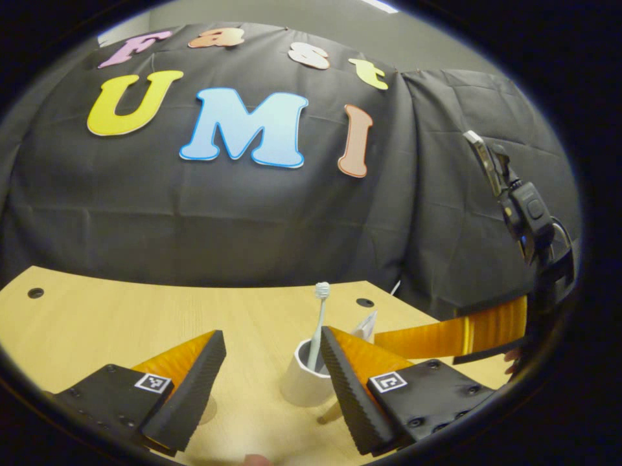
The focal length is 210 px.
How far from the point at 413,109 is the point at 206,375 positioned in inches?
58.04

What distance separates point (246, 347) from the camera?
331 millimetres

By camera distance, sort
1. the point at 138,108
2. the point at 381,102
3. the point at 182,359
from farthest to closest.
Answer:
the point at 381,102 > the point at 138,108 > the point at 182,359

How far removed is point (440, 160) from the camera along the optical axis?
85.5 cm

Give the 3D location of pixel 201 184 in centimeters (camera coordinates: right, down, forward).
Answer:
(-34.4, -18.4, 58.2)

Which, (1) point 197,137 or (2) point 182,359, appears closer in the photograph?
(2) point 182,359

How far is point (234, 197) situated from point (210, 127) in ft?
1.00

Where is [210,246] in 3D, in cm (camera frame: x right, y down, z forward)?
(-33.0, 5.2, 62.3)

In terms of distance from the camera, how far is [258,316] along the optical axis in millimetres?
459

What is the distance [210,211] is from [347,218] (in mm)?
538

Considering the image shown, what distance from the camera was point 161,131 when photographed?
0.48 m

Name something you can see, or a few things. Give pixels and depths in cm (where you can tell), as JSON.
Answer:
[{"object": "toothbrush", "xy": [319, 327]}, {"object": "toothpaste", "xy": [367, 325]}, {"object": "cup", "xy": [305, 382], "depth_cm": 19.3}]

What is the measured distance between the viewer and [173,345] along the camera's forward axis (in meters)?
0.27

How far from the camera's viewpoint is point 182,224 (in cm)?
56.9

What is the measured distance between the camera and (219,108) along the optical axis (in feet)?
1.84

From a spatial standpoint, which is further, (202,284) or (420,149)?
(420,149)

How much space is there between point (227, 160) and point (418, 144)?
1.00 meters

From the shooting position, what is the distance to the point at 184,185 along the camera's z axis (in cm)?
55.6
